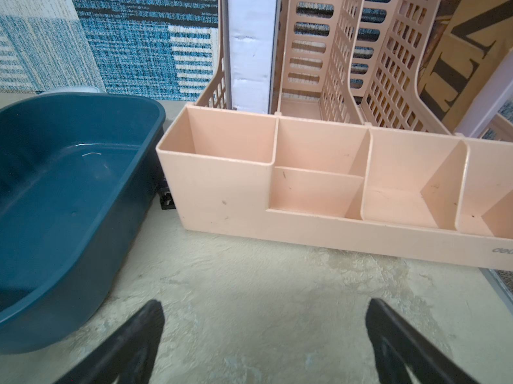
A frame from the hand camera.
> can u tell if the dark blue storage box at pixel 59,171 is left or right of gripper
Left.
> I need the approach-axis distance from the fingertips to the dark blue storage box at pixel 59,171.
17.6 centimetres.
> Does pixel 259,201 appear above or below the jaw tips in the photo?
Above.
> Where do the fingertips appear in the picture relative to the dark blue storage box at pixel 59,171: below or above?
Below.
